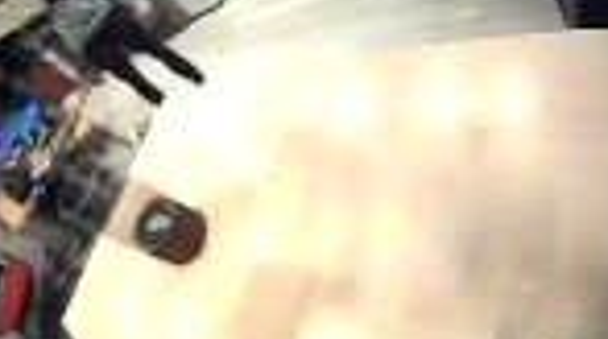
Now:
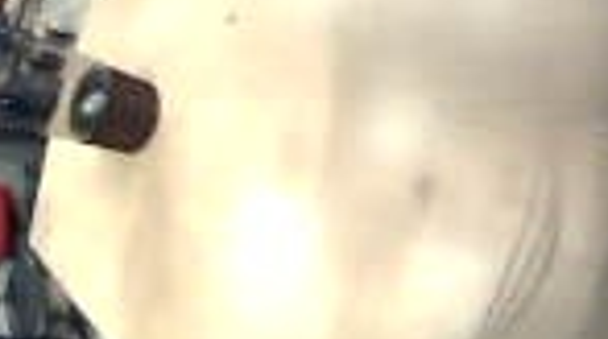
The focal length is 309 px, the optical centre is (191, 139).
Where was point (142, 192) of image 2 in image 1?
[185, 298]
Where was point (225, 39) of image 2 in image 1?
[263, 192]
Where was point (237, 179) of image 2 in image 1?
[263, 299]
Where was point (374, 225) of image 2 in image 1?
[354, 337]
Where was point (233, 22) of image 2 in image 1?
[270, 180]
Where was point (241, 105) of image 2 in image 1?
[271, 245]
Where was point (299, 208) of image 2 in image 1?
[305, 323]
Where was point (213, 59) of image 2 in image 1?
[252, 206]
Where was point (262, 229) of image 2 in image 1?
[277, 336]
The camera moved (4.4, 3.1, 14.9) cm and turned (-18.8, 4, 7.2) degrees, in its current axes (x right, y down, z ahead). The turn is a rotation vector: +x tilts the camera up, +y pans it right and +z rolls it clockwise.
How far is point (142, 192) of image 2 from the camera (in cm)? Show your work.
Same point in image 1: (185, 298)
Lens distortion: too large to triangulate
Depth: about 43.1 cm
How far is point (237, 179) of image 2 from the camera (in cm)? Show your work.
Same point in image 1: (263, 299)
Lens distortion: too large to triangulate
Depth: about 32.8 cm
